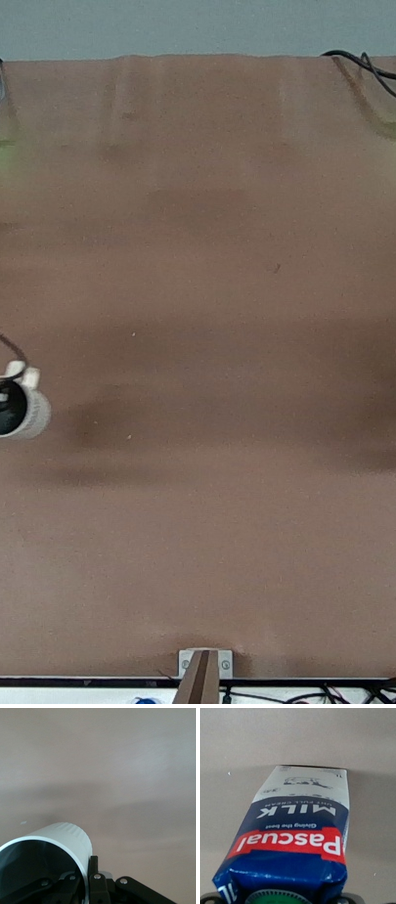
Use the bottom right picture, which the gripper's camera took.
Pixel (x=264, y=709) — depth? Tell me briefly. Somewhere near 10.9 inches.
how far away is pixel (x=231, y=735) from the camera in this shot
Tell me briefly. About 11.5 inches.
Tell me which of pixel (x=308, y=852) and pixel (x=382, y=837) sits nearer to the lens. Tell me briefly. Pixel (x=308, y=852), by the look of it.
